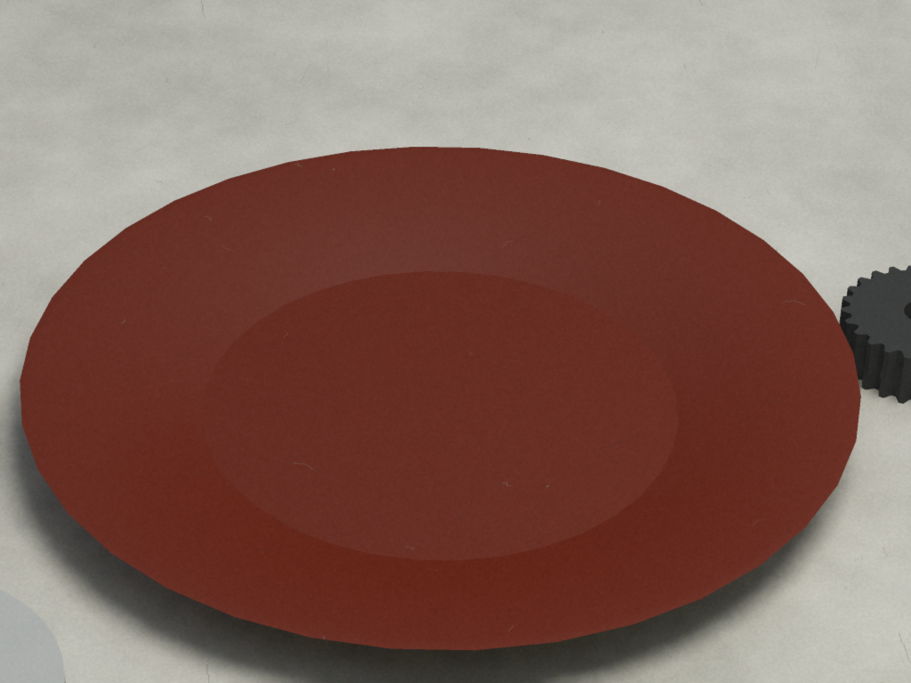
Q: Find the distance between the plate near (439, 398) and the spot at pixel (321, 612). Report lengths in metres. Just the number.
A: 0.111
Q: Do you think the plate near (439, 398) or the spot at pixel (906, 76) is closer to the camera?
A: plate near (439, 398)
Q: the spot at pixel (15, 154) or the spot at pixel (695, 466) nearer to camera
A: spot at pixel (695, 466)
